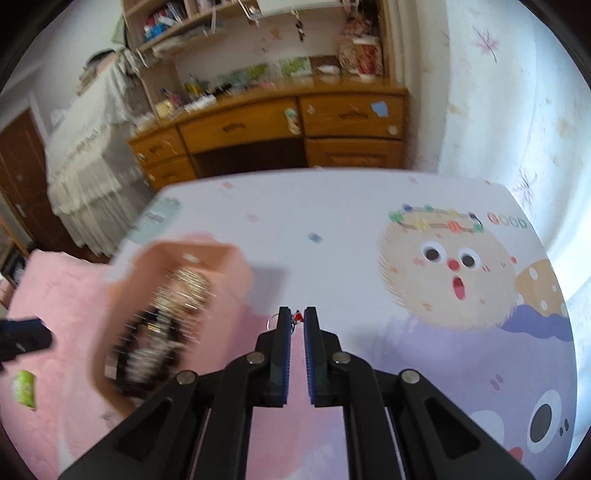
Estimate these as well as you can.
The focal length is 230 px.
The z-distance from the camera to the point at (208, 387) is 6.3 cm.
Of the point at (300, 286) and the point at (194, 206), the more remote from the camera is the point at (194, 206).
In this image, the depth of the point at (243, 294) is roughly 20.7 cm.
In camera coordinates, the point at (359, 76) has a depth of 65.5 cm.
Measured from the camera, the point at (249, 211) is 30.0 cm away.
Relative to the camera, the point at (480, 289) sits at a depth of 16.8 cm.
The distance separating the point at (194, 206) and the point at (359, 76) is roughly 80.7 cm.
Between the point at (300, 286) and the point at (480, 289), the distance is 18.5 cm.
